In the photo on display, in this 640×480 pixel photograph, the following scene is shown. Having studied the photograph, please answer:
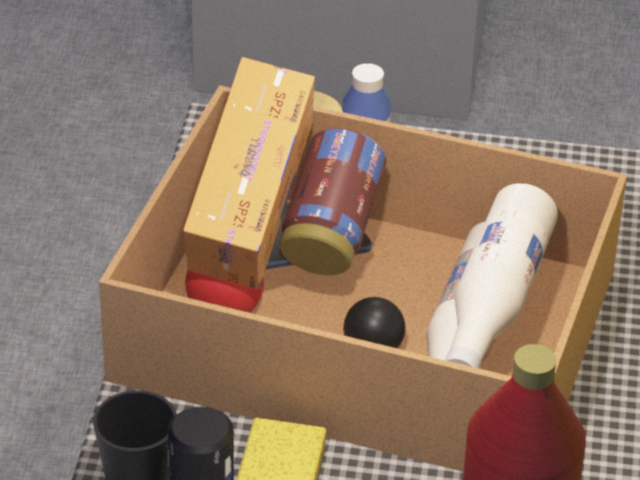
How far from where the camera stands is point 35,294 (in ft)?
10.12

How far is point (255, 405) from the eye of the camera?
1.98 metres

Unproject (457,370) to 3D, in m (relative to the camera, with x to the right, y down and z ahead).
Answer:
(0.114, 0.109, 1.873)

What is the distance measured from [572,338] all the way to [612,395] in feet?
0.36

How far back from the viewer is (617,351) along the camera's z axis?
2.07 meters

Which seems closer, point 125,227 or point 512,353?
point 512,353

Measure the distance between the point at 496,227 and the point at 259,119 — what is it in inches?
9.25

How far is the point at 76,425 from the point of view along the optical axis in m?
2.90

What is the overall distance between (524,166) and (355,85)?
0.650 feet

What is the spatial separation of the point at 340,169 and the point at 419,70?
4.391 feet

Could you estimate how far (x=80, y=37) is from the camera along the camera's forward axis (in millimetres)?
3542

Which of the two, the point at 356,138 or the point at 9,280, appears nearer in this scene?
the point at 356,138

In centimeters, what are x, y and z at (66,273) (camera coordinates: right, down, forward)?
(-35.2, 4.6, 312.0)

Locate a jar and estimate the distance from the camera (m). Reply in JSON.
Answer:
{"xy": [332, 201], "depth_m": 2.015}

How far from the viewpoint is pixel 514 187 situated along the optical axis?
81.12 inches

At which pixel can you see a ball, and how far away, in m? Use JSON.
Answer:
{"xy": [375, 322], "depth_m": 2.010}

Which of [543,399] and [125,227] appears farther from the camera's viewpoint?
[125,227]

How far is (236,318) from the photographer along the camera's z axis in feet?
6.29

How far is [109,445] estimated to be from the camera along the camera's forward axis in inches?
72.34
